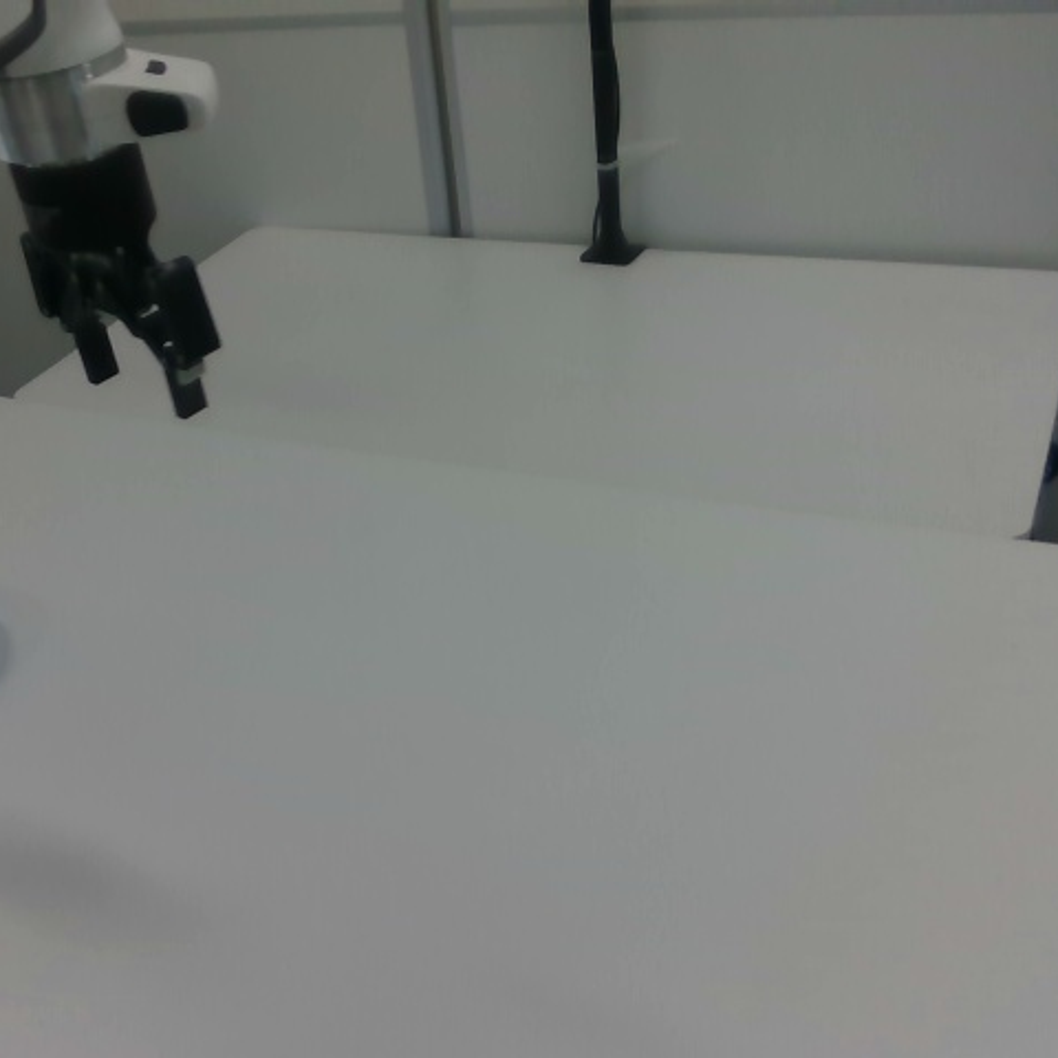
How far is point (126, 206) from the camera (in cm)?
76.5
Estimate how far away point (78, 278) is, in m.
0.808
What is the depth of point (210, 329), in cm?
79.2
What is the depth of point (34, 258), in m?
0.844
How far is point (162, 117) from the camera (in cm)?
73.3
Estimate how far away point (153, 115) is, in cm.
73.2
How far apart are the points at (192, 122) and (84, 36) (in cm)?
7.0
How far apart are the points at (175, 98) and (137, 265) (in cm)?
10.3
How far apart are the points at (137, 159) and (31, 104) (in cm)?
7.3
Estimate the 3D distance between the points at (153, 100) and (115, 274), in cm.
11.0
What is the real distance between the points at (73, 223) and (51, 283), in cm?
10.6
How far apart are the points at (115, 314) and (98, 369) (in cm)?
7.7
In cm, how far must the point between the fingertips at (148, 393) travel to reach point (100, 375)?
4.4
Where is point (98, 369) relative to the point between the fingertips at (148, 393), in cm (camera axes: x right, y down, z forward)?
-3.7, -1.8, 1.8
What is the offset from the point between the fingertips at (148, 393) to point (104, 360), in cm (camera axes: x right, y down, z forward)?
-3.3, -2.4, 2.0
